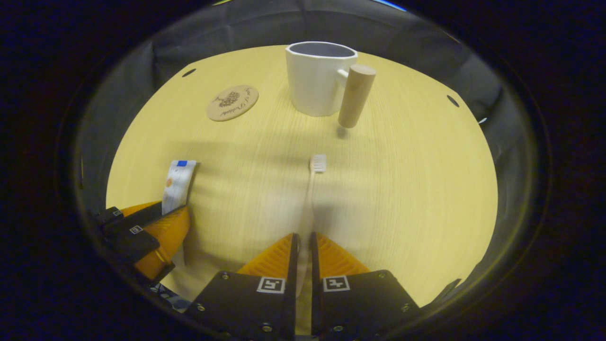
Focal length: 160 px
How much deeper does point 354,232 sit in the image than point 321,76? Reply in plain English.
Point 354,232 is farther by 0.023 m.

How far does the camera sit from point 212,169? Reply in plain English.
Close to 0.172 m.

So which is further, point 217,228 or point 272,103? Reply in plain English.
Point 272,103, by depth.

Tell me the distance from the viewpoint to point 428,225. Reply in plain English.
That's 0.145 m.

